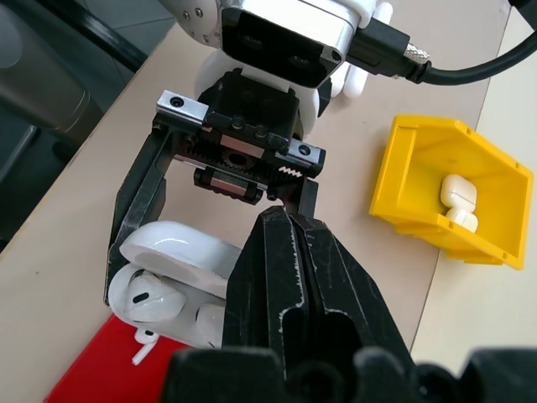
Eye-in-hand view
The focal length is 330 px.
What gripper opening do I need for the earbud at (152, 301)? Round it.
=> About 2 cm across.
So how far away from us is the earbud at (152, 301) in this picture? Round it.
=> Depth: 10 cm.
